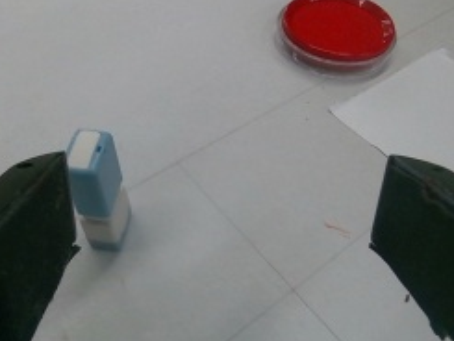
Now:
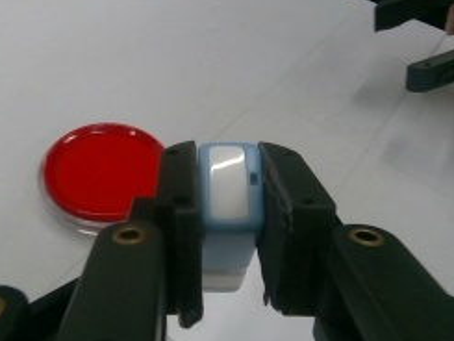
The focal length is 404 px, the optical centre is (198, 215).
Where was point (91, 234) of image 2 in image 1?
[316, 74]
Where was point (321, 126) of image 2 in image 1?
out of view
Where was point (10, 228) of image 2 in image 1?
[250, 60]
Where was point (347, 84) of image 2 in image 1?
out of view
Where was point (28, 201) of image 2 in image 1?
[264, 44]
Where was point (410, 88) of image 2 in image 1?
out of view
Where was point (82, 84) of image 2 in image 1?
out of view
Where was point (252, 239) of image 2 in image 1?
on the gripper
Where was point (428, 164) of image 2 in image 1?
out of view
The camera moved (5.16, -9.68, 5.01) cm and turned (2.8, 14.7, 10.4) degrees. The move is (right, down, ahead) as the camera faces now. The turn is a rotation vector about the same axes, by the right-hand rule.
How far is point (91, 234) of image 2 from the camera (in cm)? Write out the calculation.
Match in image 1: (316, 74)
Lens distortion: small
Corrected for the turn = (316, 74) rotated by (-2.8, -14.7, -10.4) degrees = (185, 91)
Disparity in y = 91 − 234 = -143 px
Pixels from centre = 91 − 215 = -124 px
Depth = (focal length × move down − pixels from centre × move ahead) ÷ disparity = (404 × (-9.68) − (-124) × 5.01) ÷ (-143) = (-3910.72 − (-621.24)) ÷ (-143) = -3289.48 ÷ (-143) = 23.0 cm
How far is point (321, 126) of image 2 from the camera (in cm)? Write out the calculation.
Match in image 1: out of view, so can't triangulate
Depth by eye ≈ 31.1 cm
